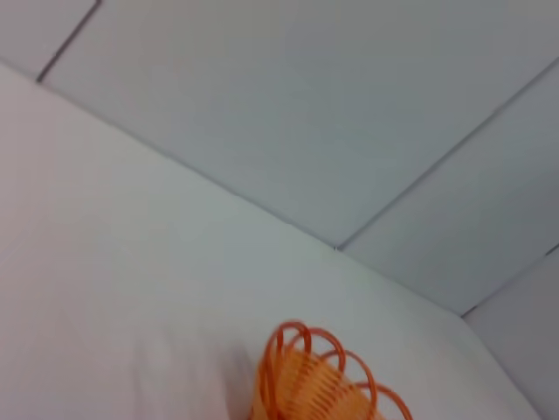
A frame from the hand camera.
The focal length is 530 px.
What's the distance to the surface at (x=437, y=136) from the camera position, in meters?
Somewhere near 0.540 meters.

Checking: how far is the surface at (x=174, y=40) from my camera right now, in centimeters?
Approximately 39.3 centimeters.

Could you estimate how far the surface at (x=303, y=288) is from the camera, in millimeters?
It's roughly 457 millimeters from the lens.

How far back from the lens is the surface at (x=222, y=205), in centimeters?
Estimated at 46.2 centimeters.

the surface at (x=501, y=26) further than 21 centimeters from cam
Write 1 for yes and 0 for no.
1

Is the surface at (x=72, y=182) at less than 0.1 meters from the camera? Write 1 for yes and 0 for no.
0

